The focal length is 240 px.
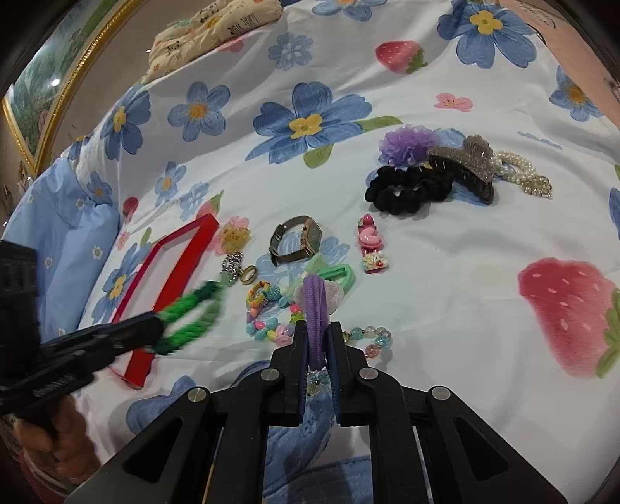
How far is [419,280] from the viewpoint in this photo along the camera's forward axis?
0.164 meters

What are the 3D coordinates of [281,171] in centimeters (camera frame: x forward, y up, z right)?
(37.5, 15.9, -5.7)

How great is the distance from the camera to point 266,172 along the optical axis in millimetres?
395

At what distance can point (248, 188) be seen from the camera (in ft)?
1.273

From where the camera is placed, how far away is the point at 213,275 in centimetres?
28.8

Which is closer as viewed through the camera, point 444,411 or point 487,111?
point 444,411

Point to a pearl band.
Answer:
(523, 171)

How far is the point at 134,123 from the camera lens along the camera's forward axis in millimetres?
447

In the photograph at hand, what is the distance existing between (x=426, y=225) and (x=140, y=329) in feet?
0.783

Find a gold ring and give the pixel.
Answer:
[249, 274]

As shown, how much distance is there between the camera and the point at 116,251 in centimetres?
59.0

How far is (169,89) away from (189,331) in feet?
2.127

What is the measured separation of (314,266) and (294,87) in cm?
47.9

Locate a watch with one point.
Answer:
(298, 238)

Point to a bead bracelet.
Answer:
(372, 342)

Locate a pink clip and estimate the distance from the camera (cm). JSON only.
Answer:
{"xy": [370, 244], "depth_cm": 19.9}

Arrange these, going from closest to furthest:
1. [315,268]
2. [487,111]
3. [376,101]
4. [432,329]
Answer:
[432,329], [315,268], [487,111], [376,101]

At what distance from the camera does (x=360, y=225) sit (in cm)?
21.5

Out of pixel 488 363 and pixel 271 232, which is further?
pixel 271 232

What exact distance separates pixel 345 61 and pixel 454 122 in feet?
0.973

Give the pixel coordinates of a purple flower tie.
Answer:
[406,143]

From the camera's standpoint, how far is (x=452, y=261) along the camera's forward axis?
160 millimetres

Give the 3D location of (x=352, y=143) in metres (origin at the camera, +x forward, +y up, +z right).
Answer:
(0.341, 0.196, 0.060)
